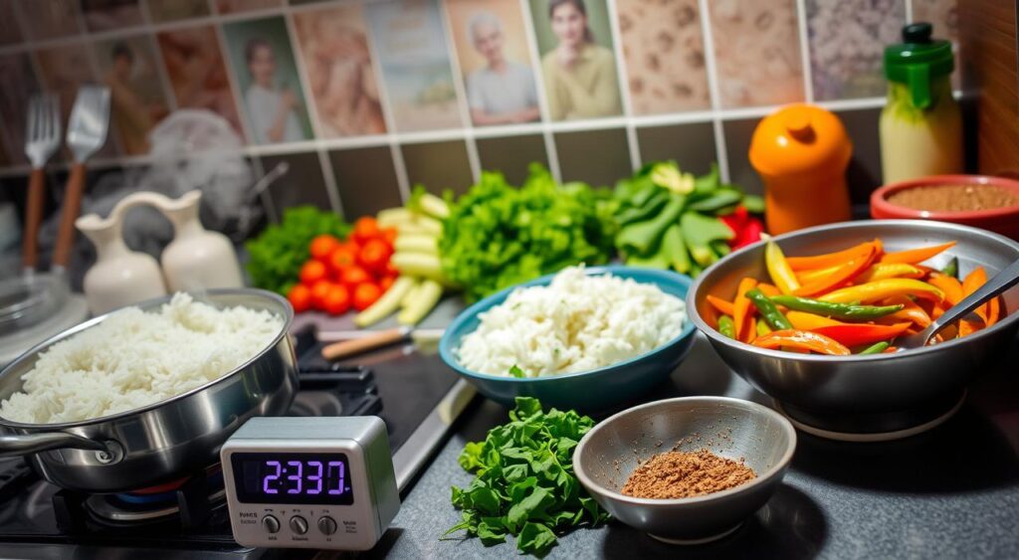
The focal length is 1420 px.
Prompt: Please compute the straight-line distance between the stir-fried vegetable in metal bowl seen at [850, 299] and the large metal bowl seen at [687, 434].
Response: approx. 0.19 m

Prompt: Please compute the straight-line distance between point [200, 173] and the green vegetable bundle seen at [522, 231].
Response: approx. 0.49 m

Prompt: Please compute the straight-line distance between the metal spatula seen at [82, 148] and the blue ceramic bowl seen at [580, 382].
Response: approx. 0.84 m

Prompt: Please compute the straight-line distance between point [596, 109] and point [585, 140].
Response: approx. 0.04 m

